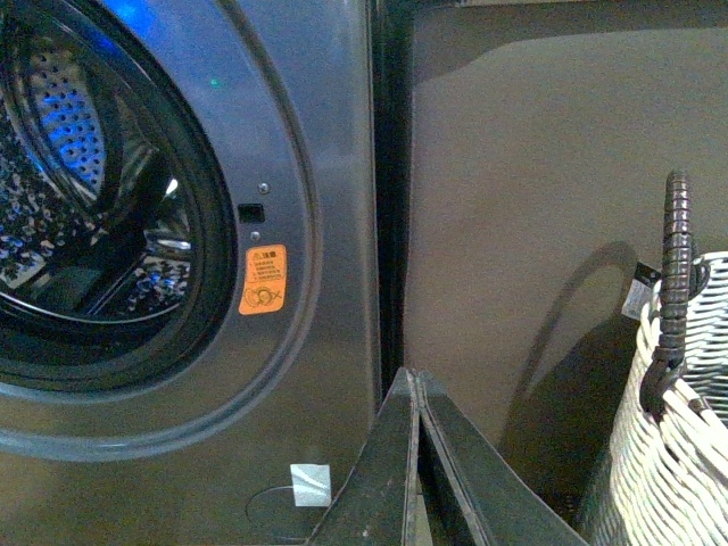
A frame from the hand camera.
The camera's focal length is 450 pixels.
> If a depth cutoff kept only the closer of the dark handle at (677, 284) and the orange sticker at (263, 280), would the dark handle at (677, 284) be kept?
yes
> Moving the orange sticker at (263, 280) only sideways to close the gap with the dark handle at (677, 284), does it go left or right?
right
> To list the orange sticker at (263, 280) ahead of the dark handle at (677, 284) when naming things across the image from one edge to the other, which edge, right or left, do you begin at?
left
